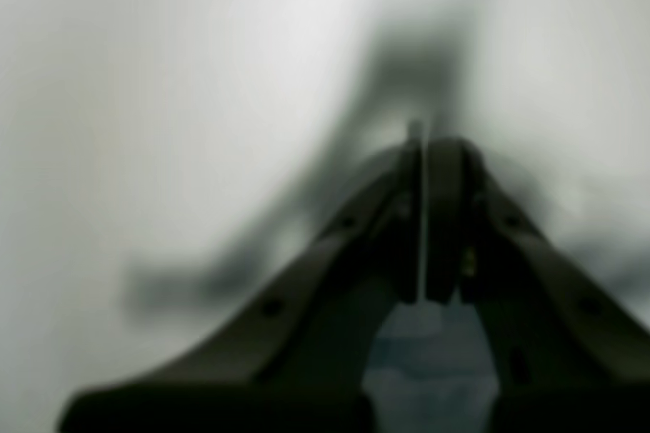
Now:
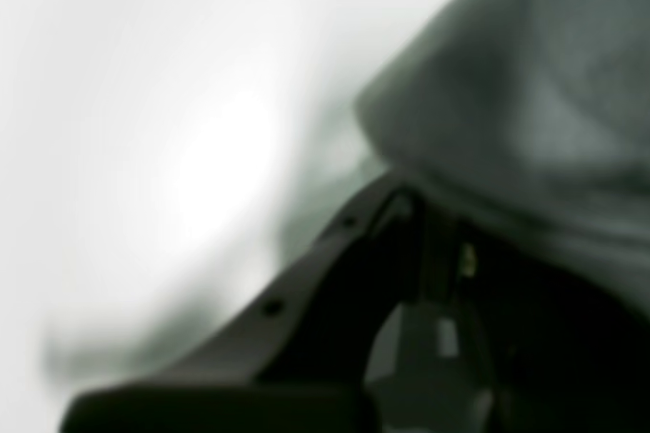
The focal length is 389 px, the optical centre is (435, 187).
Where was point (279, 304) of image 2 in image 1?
on the gripper
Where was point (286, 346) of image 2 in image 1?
on the gripper
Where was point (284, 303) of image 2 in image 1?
on the gripper
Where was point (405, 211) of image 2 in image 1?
on the gripper
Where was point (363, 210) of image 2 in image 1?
on the gripper
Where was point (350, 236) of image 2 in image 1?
on the gripper
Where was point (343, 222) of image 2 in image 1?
on the gripper
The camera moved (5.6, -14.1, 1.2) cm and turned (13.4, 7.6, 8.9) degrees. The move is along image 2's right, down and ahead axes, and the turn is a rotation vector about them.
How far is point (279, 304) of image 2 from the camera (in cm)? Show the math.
Match in image 1: it moves with the camera, so can't triangulate
Depth by eye ≈ 6.4 cm
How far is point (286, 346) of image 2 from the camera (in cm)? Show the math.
Match in image 1: it moves with the camera, so can't triangulate
Depth by eye ≈ 5.5 cm
